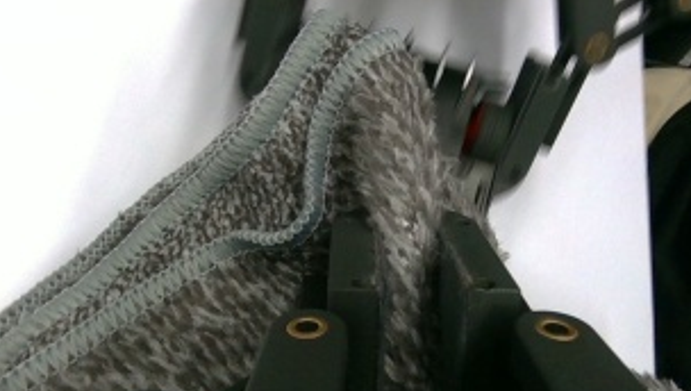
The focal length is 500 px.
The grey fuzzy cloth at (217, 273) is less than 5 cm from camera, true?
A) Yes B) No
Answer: B
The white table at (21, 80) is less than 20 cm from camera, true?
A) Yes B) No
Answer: A
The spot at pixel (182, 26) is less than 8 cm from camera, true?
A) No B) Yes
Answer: A
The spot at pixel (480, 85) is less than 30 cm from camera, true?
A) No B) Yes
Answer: B
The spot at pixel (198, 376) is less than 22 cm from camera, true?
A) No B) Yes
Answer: B
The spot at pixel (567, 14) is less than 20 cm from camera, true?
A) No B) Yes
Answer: B
